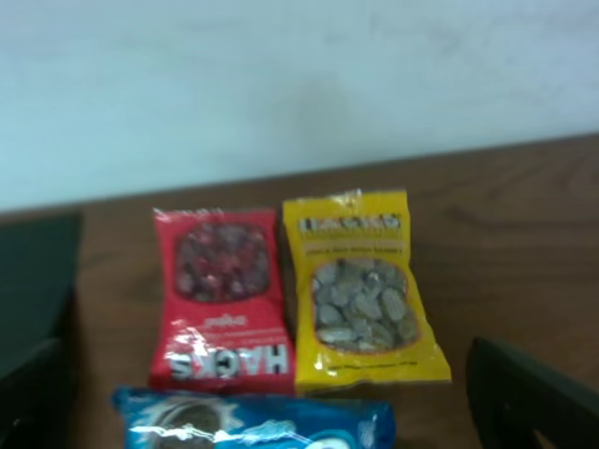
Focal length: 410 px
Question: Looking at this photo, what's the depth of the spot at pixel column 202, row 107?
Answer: ~36.2 cm

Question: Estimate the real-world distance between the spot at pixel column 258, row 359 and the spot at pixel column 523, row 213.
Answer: ~28.5 cm

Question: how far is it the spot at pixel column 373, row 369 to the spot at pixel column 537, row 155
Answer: ~30.2 cm

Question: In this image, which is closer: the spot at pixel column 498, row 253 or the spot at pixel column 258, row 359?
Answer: the spot at pixel column 258, row 359

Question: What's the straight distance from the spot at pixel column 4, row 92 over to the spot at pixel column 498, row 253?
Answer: ~44.8 cm

